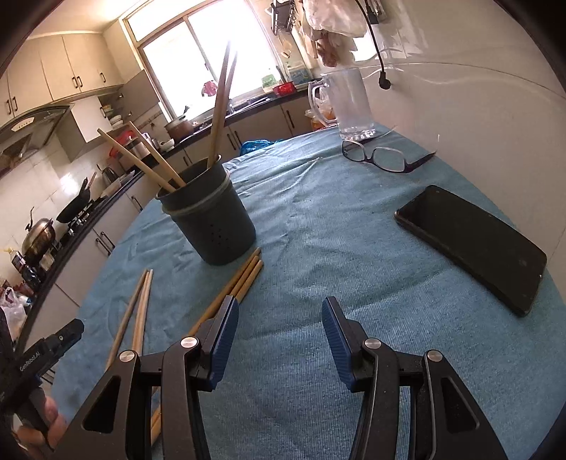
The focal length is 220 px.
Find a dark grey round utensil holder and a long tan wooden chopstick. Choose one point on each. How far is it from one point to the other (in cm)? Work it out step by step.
Dark grey round utensil holder: at (207, 210), depth ≈ 19.4 cm
Long tan wooden chopstick: at (152, 174), depth ≈ 20.5 cm
Gap in the image plane ≈ 8.8 cm
Depth gap = 20.5 - 19.4 = 1.1 cm
Distance = √(gap in the image plane² + depth gap²) = √(8.8² + 1.1²) = 8.9 cm
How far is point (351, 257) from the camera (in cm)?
18.2
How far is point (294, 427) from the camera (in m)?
0.097
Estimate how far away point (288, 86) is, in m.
1.173
